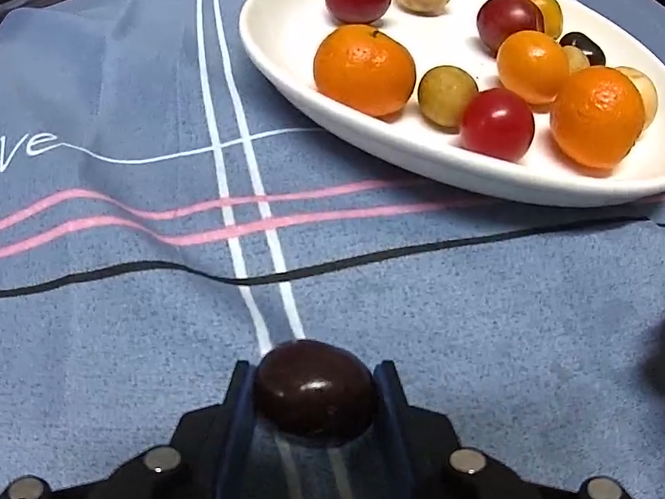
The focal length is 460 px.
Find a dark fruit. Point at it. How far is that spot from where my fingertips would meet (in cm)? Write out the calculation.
Where the fingertips would meet: at (312, 376), depth ~ 13.1 cm
Dark fruit: at (314, 390), depth ~ 10.5 cm
Forward = object depth - fingertip depth = 10.5 - 13.1 = -2.6 cm
Right of the fingertips ~ 0.1 cm
Down from the fingertips ~ -0.3 cm
Total distance = sqrt(forward**2 + right**2 + down**2) = sqrt((-2.6)**2 + 0.1**2 + (-0.3)**2) = 2.6 cm
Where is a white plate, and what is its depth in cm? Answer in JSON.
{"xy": [285, 20], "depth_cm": 23.4}
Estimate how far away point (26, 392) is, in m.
0.122
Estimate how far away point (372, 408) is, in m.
0.110
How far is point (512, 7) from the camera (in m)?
0.215
